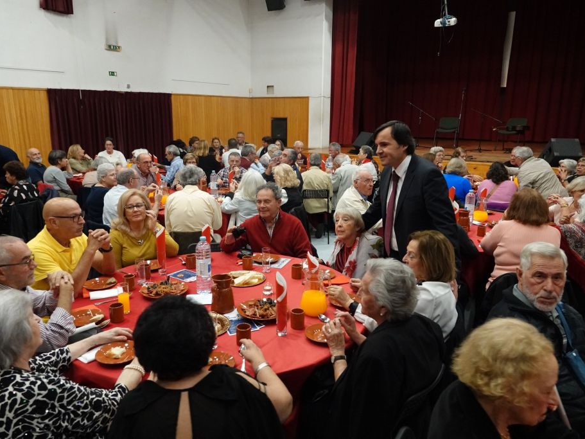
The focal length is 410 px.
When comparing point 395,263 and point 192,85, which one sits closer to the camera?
point 395,263

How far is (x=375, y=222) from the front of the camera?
346 centimetres

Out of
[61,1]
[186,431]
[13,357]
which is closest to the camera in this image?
[186,431]

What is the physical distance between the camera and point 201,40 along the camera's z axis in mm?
12648

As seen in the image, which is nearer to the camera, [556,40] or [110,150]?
[110,150]

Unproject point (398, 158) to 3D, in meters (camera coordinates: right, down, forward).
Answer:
(0.78, -0.45, 3.06)

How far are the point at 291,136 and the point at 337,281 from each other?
37.8ft

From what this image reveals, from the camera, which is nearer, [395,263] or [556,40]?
[395,263]

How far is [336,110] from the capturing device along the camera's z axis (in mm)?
13281

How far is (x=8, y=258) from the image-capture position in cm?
214

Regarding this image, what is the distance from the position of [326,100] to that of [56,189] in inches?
367

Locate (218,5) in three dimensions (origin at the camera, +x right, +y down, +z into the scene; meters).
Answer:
(-2.32, -6.66, 12.85)

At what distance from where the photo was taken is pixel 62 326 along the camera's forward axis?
2.09 metres

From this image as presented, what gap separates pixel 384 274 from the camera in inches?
76.8

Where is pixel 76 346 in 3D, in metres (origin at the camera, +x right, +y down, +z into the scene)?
(-1.06, 0.62, 2.01)

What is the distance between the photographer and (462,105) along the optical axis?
549 inches

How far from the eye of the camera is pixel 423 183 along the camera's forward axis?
9.66ft

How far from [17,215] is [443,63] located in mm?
13518

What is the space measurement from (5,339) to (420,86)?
15.2 meters

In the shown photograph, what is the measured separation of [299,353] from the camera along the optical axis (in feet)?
6.85

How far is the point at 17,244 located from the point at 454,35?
14794 millimetres

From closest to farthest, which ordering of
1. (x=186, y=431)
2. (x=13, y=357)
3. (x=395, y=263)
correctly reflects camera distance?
(x=186, y=431) < (x=13, y=357) < (x=395, y=263)

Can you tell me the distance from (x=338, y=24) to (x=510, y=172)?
25.9 feet
